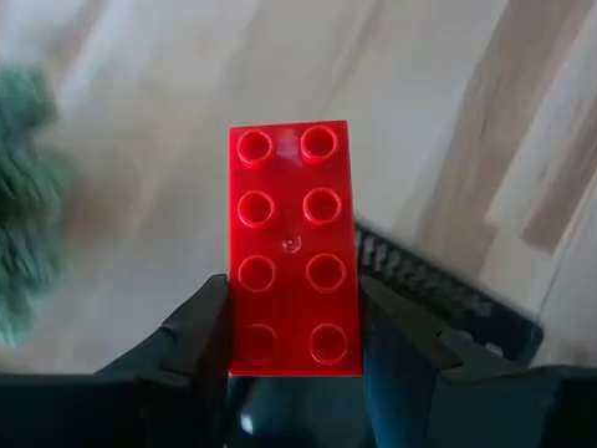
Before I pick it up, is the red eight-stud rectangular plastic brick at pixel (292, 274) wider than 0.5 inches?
Yes.
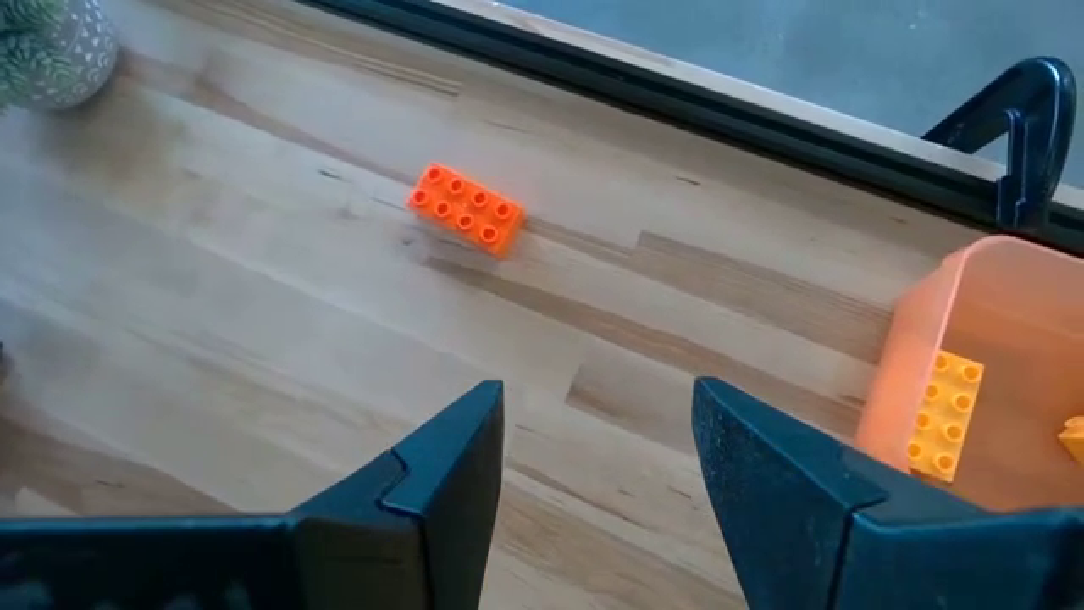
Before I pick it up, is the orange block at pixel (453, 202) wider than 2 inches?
No.
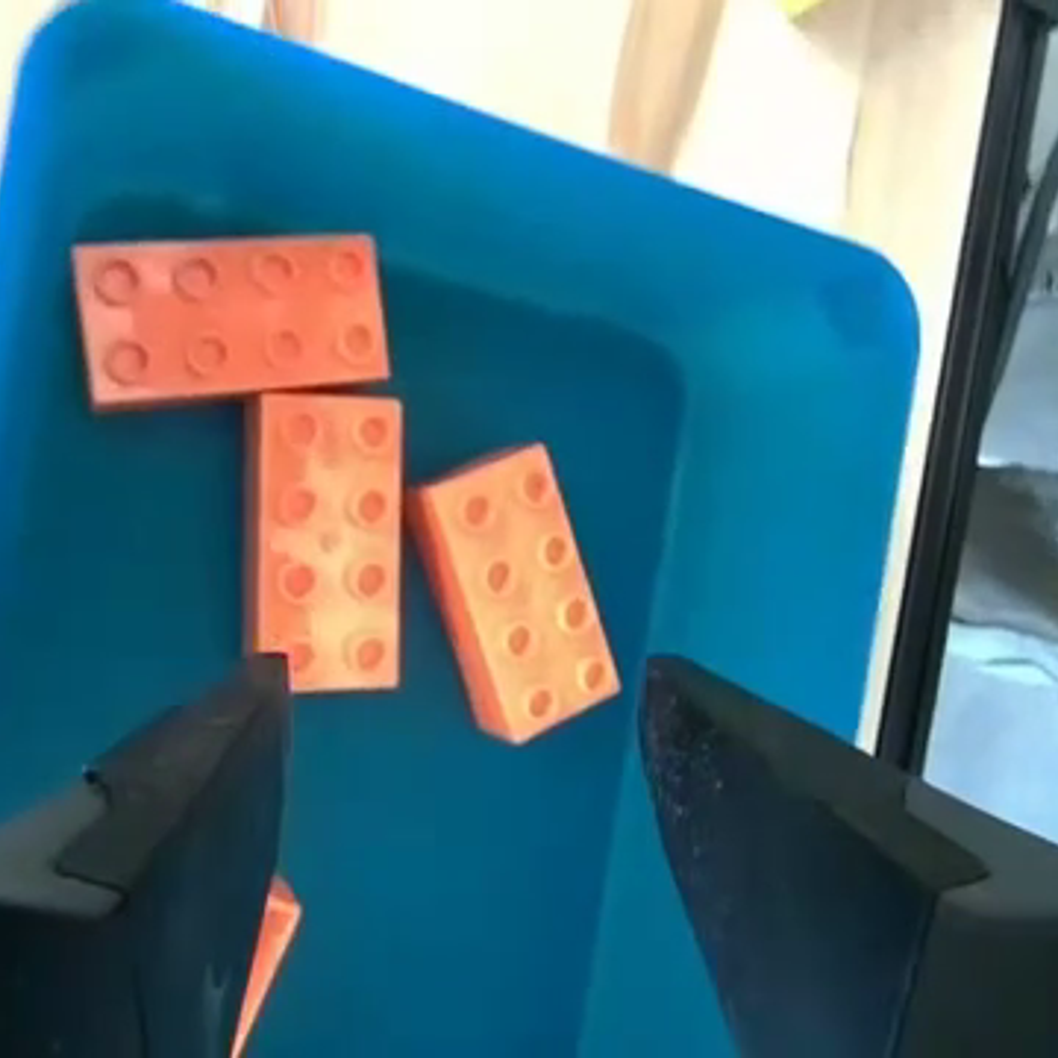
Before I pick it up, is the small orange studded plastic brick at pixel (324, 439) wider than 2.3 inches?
No.
